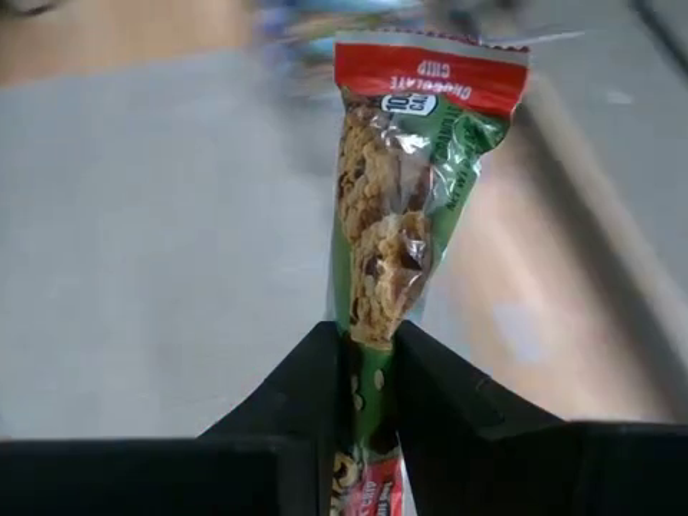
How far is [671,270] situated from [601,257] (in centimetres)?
4.5

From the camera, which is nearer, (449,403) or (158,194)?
(449,403)

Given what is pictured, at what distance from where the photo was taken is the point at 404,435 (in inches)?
3.41

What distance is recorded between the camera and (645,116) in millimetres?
362

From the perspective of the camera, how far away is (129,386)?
0.263m

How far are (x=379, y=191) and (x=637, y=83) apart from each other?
0.375 meters

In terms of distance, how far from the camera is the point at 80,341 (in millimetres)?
268

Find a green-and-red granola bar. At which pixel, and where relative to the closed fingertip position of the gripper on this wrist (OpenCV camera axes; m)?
(403,188), offset (0.008, -0.033, -0.014)

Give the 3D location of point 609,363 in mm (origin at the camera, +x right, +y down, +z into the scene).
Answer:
(165, 66, 297)

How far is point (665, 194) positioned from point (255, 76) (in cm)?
30.9

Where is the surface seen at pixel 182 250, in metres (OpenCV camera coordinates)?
(-0.105, -0.005, 0.294)

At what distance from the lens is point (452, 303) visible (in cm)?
30.0

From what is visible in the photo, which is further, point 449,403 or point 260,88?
point 260,88

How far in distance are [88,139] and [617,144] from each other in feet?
1.253

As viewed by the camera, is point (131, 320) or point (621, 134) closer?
point (131, 320)

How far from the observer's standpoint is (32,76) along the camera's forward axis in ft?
1.076

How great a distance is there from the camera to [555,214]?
1.081 ft

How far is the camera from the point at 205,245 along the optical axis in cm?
29.7
